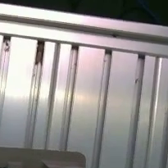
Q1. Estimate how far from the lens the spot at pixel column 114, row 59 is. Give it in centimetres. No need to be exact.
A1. Approx. 40 centimetres.

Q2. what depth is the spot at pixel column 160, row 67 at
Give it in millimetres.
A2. Approx. 414 millimetres.

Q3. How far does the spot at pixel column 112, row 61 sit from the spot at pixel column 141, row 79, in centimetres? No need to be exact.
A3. Approx. 4 centimetres.

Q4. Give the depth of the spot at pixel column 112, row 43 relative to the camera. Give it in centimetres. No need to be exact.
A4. Approx. 40 centimetres.

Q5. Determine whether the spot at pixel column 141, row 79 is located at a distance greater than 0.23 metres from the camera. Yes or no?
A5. Yes.

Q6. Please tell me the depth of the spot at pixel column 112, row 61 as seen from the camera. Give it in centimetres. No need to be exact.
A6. Approx. 40 centimetres.

